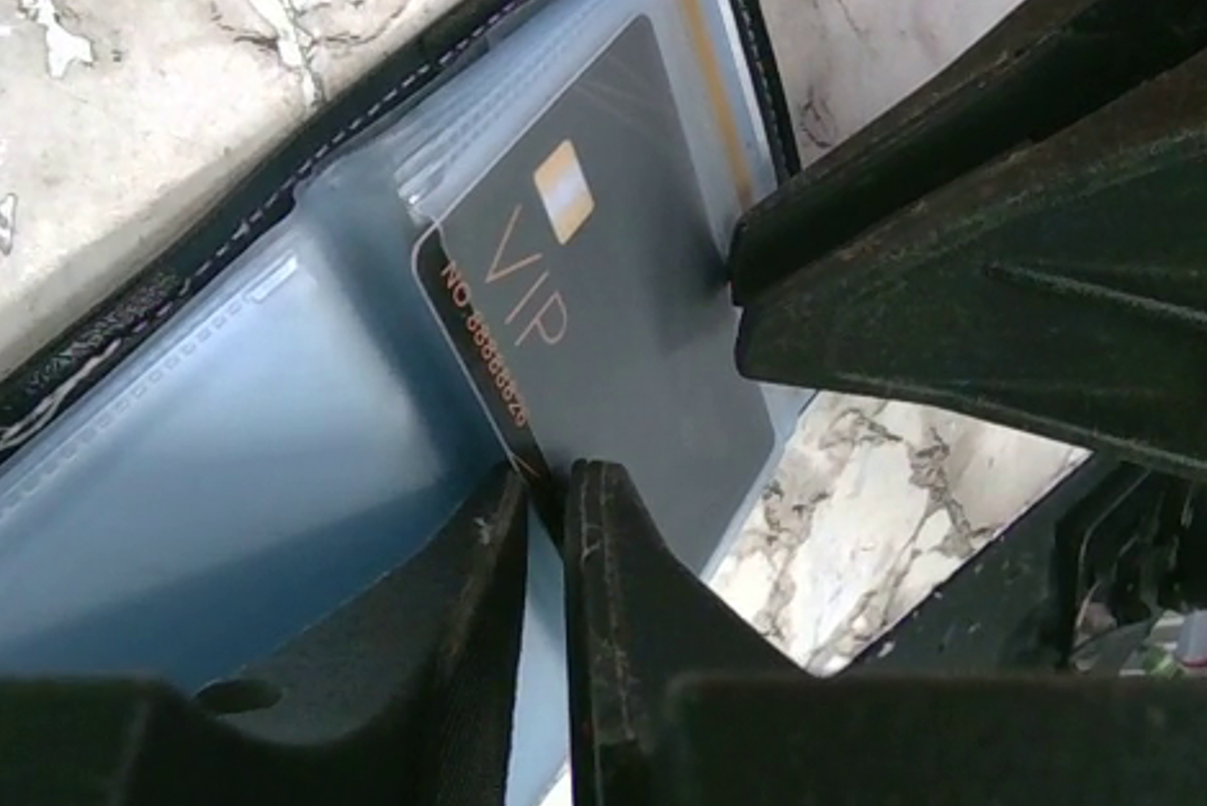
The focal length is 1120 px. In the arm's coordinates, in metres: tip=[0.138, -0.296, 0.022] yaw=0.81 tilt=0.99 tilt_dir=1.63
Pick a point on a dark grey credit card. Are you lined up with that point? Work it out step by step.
Dark grey credit card: pixel (572, 279)
Where the gripper would land, going straight down: (475, 458)
Gap right in the picture ≈ 0.005 m
Gap up in the picture ≈ 0.027 m
Picture right, in the arm's axes = (cos(yaw), sin(yaw)) = (cos(0.81), sin(0.81)) = (0.689, 0.724)
Picture up, in the arm's axes = (-sin(yaw), cos(yaw)) = (-0.724, 0.689)
Move = gap right * picture right + gap up * picture up = 0.005 * (0.689, 0.724) + 0.027 * (-0.724, 0.689) = (-0.016, 0.022) m
Goal = tip + move = (0.138, -0.296) + (-0.016, 0.022) = (0.122, -0.274) m
Distance to move = sqrt((-0.016)^2 + 0.022^2) = 0.027 m
Lined up (within 0.02 m)? 0.027 >= 0.02, so no
